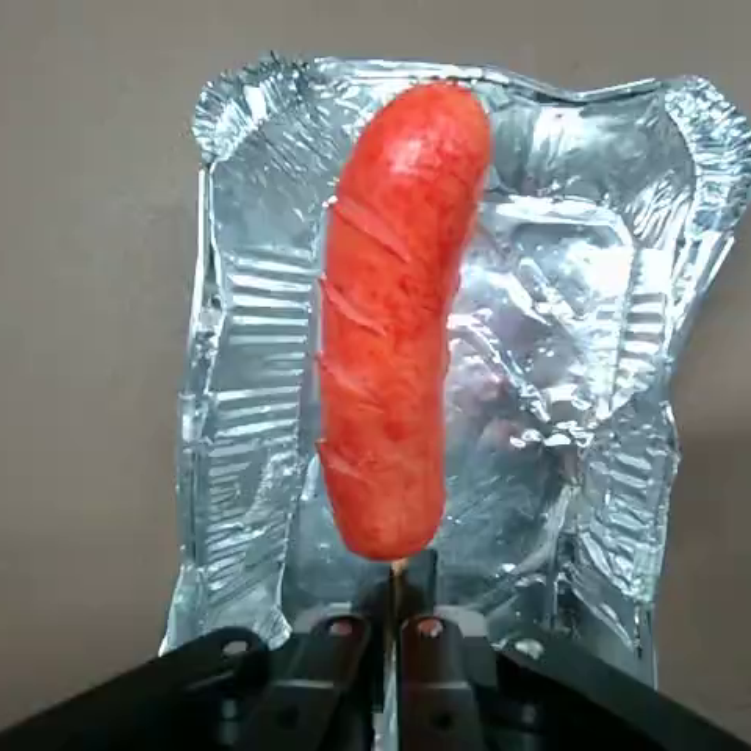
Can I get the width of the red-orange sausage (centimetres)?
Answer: 2.3
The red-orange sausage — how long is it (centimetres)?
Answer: 8.4
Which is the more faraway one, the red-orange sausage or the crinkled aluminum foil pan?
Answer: crinkled aluminum foil pan
